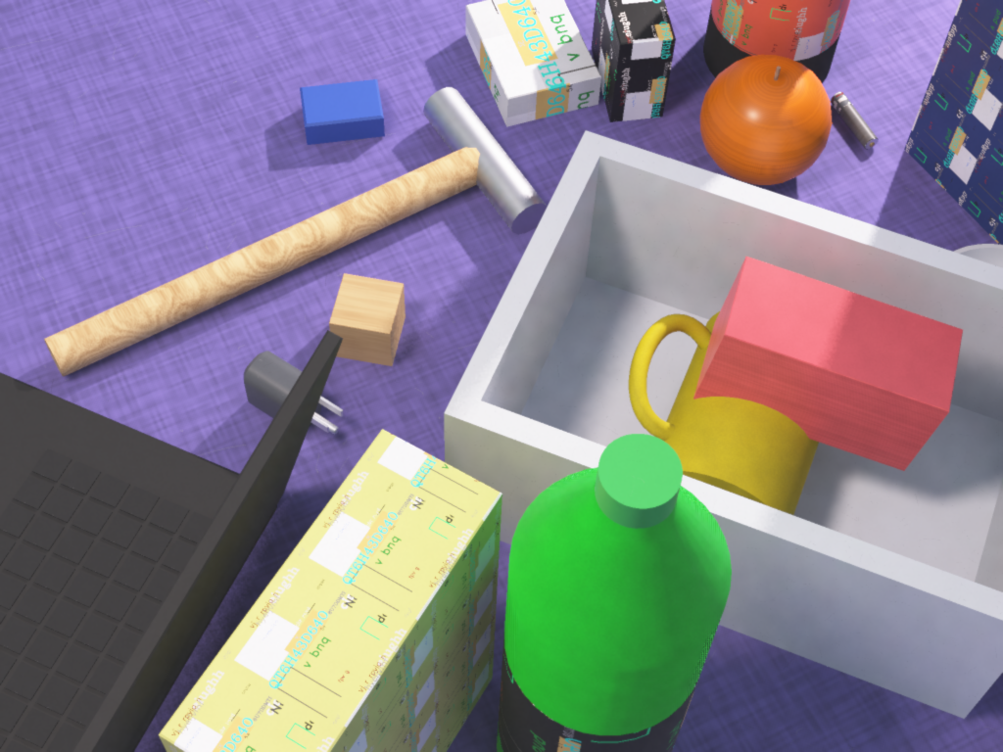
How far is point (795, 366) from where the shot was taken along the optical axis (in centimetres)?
79.8

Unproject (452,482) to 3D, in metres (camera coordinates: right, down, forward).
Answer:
(-0.021, 0.044, 0.655)

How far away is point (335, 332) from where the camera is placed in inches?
36.13

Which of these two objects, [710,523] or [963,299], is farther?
[963,299]

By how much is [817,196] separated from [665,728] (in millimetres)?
447

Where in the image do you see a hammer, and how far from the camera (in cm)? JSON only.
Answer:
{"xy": [317, 236], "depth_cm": 95.9}

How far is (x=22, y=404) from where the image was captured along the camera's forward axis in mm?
905

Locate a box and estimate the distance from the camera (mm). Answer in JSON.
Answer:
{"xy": [633, 56], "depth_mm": 990}

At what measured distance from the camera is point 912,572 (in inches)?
29.33

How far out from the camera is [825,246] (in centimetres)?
86.0

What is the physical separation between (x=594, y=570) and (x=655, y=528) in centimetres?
3.2

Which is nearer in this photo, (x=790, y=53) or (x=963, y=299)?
(x=963, y=299)

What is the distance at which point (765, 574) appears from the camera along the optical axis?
789mm

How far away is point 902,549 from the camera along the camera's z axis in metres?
0.880

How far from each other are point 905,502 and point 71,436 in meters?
0.477

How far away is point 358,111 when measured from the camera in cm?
101.5

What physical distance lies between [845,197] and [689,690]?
454 millimetres

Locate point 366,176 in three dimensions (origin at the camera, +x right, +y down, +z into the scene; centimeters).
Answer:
(-8.7, -12.9, 101.4)

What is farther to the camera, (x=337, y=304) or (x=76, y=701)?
(x=337, y=304)
